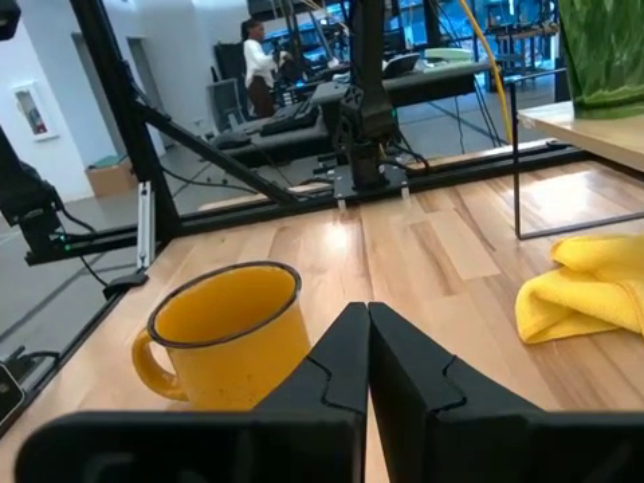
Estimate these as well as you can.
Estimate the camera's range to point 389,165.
76.6 centimeters

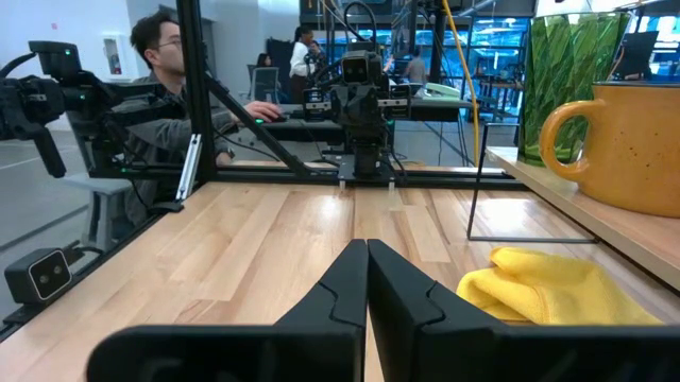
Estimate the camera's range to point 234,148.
89.9 centimeters

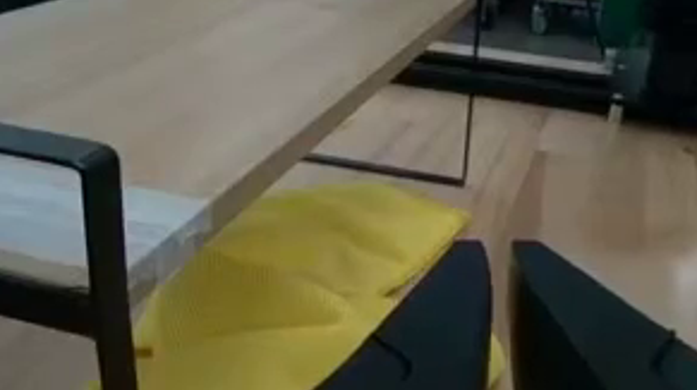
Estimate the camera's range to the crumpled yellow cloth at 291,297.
34.8 centimeters

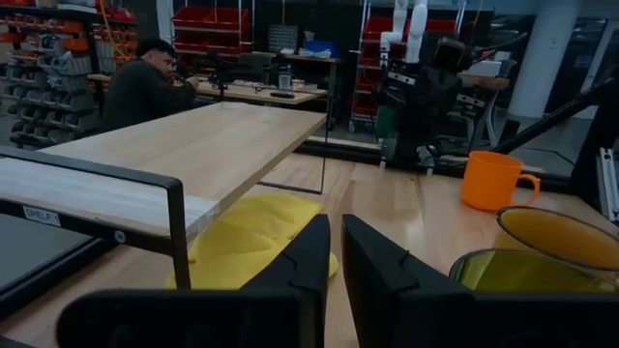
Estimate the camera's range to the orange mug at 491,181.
54.6 centimeters

